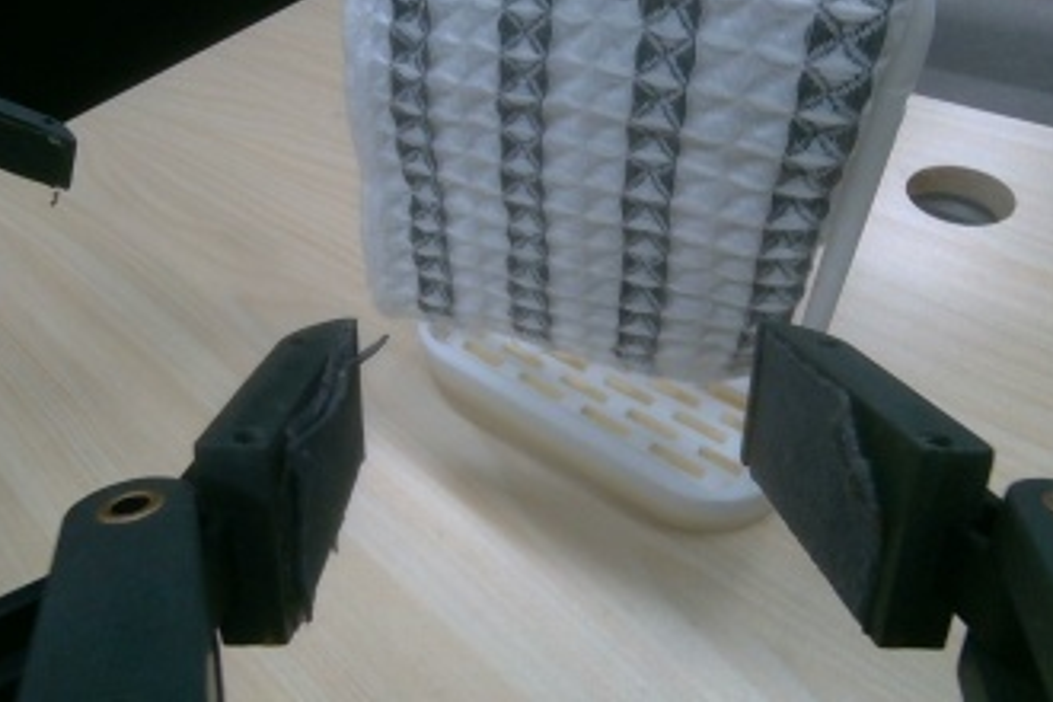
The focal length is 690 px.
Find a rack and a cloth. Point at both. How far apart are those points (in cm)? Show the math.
Rack: pixel (598, 429), depth ~ 26.0 cm
Cloth: pixel (630, 141), depth ~ 18.4 cm
Gap across the image ~ 8.8 cm
Depth gap = 26.0 - 18.4 = 7.6 cm
Total distance = sqrt(gap across the image**2 + depth gap**2) = sqrt(8.8**2 + 7.6**2) = 11.6 cm
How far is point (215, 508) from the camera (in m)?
0.068
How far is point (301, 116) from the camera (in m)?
0.486
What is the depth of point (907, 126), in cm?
39.7
